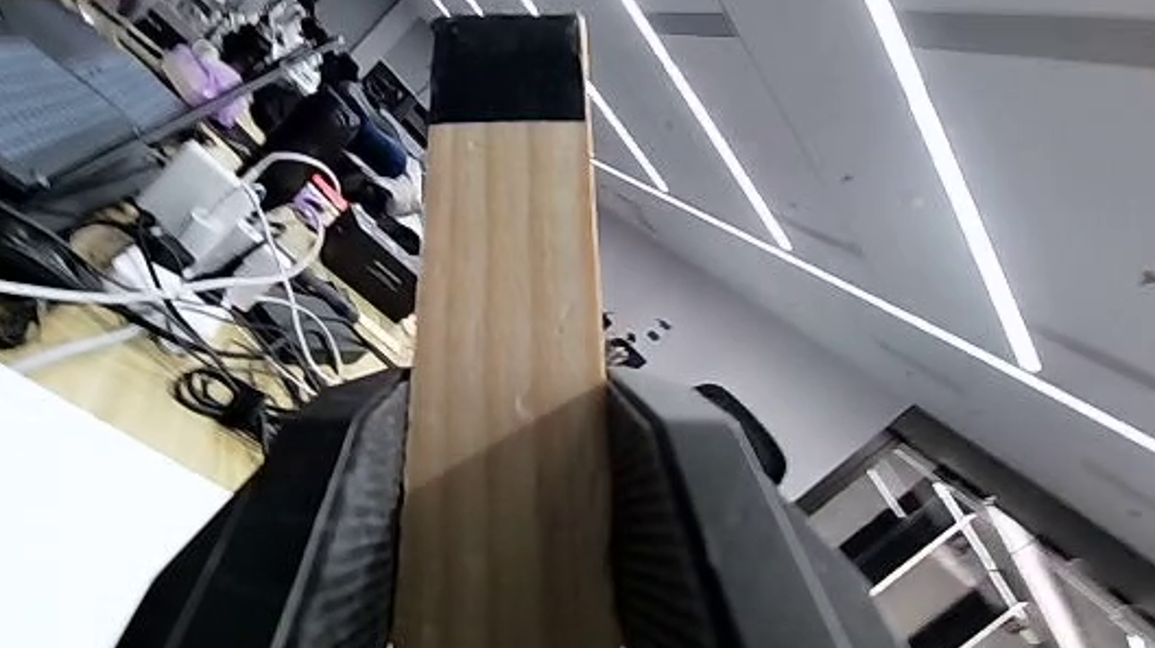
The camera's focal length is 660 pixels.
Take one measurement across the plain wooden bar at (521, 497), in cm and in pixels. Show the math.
Physical size ~ 2.6 cm
Edges: (407, 497), (608, 497)
Size in the image = 608 - 407 = 201 px
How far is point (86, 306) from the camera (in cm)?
49.3
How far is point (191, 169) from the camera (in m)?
0.60
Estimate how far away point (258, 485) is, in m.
0.07
